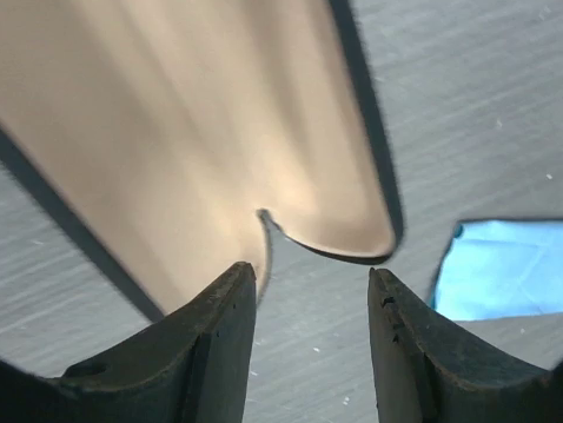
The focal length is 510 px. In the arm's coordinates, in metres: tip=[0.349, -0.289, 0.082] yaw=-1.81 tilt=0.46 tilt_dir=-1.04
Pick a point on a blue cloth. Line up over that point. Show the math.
Blue cloth: at (524, 268)
Where the gripper would land: (257, 179)
Gap right in the image ≈ 0.150 m
Gap up in the image ≈ -0.083 m
Image right, in the arm's axes = (cos(yaw), sin(yaw)) = (cos(-1.81), sin(-1.81)) = (-0.237, -0.972)
Image up, in the arm's axes = (-sin(yaw), cos(yaw)) = (0.972, -0.237)
Move = gap right × image right + gap up × image up = 0.150 × (-0.237, -0.972) + (-0.083) × (0.972, -0.237) = (-0.116, -0.126) m
Goal = tip + move = (0.349, -0.289) + (-0.116, -0.126) = (0.233, -0.415) m
Length of the move = √((-0.116)² + (-0.126)²) = 0.171 m
Lined up already (within 0.02 m)? 0.171 ≥ 0.02, so no
